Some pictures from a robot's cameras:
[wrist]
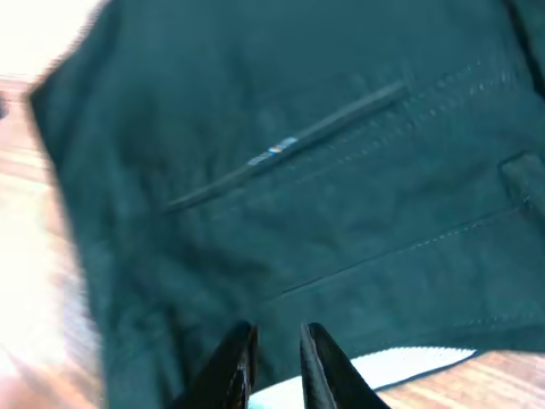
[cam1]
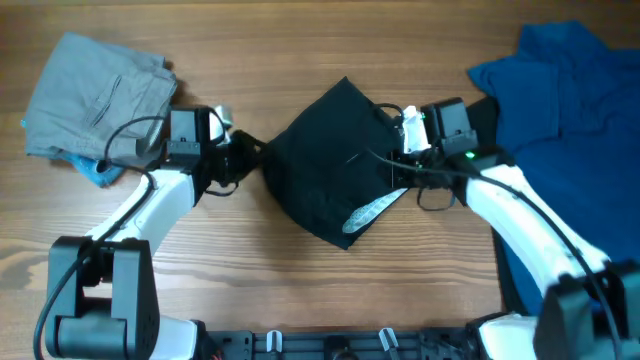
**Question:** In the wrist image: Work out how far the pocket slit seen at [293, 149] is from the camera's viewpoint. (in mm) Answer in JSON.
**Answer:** {"estimate_mm": 185}

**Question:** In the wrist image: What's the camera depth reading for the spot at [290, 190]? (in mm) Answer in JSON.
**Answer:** {"estimate_mm": 187}

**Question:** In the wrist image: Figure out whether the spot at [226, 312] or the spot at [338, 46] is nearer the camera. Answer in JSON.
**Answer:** {"estimate": "spot at [338, 46]"}

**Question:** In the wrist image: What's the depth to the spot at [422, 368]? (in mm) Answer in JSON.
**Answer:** {"estimate_mm": 164}

